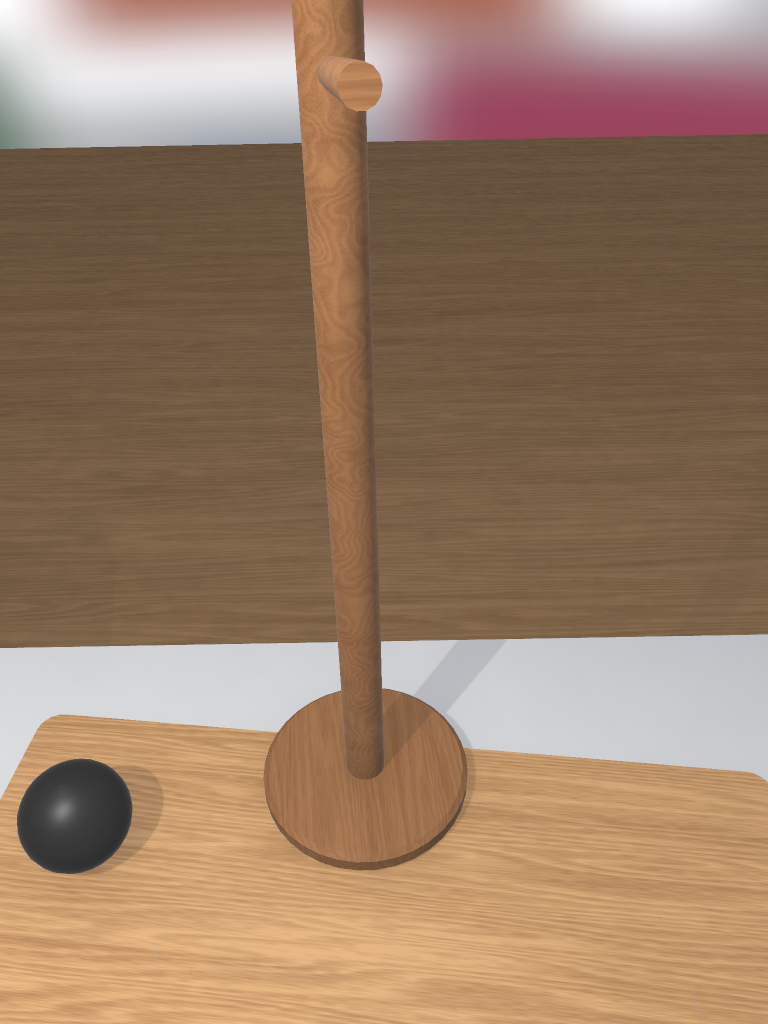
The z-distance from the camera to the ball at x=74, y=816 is 420 mm.
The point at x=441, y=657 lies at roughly 568 mm from the camera.
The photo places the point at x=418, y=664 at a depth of 564 mm.
